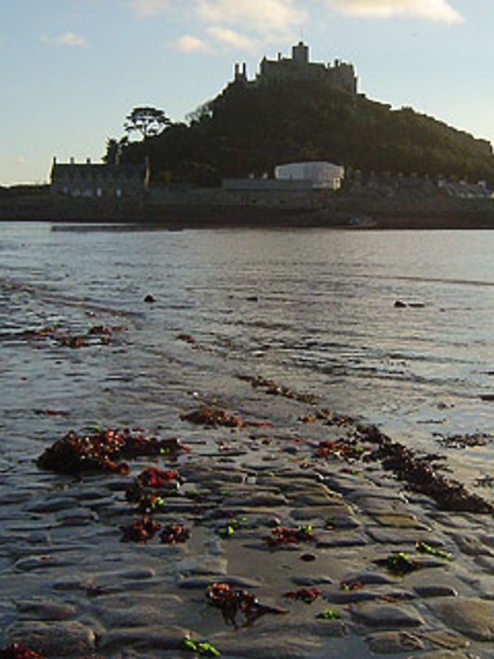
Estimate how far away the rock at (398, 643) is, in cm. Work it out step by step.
Endpoints: (366, 643), (423, 641)
Physical size ~ 37.7 cm
Apparent size = sqrt((423 - 366)**2 + (643 - 641)**2) = 57 px
Focal length ~ 890 px
Depth = focal length * physical size / apparent size = 890 * 37.7 / 57 = 588.6 cm
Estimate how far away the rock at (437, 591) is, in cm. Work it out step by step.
Endpoints: (414, 593), (455, 591)
Physical size ~ 31.9 cm
Apparent size = sqrt((455 - 414)**2 + (593 - 591)**2) = 41 px
Depth = focal length * physical size / apparent size = 890 * 31.9 / 41 = 692.5 cm
